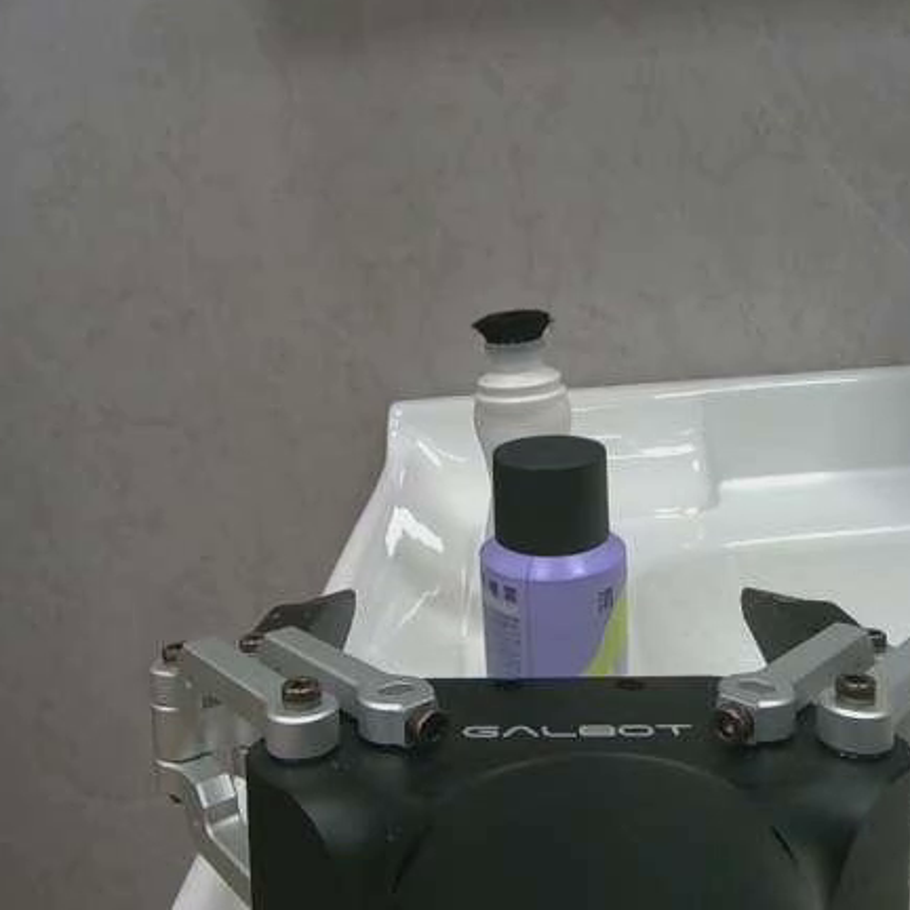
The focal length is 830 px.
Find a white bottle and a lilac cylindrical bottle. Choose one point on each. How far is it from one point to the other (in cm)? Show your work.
White bottle: at (517, 401), depth ≈ 34.6 cm
Lilac cylindrical bottle: at (552, 559), depth ≈ 23.2 cm
Difference in the image plane ≈ 4.7 cm
Depth difference = 34.6 - 23.2 = 11.4 cm
Distance = √(difference in the image plane² + depth difference²) = √(4.7² + 11.4²) = 12.3 cm
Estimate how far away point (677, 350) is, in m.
0.58
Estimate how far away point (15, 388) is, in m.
0.58
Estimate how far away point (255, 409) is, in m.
0.59
